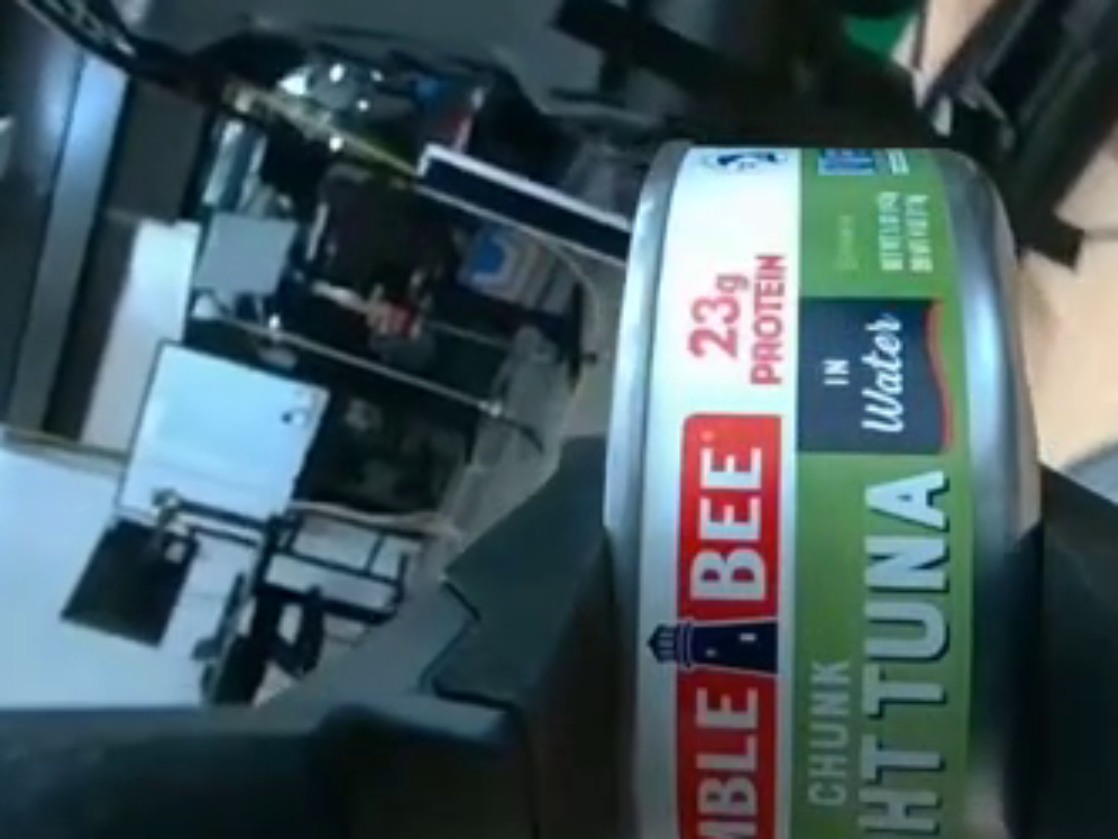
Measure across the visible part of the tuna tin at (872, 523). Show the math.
Actual size ≈ 3.3 cm
Opposite edges: (604, 523), (1038, 523)
Apparent size = 1038 - 604 = 434 px
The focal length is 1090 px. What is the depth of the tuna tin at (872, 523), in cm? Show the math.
Distance = focal length * actual size / apparent size = 1090 * 3.3 / 434 = 8.3 cm
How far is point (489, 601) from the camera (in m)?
0.071
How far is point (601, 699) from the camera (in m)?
0.080
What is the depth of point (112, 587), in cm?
358.0
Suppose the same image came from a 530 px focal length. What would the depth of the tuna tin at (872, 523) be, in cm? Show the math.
Distance = focal length * actual size / apparent size = 530 * 3.3 / 434 = 4.0 cm
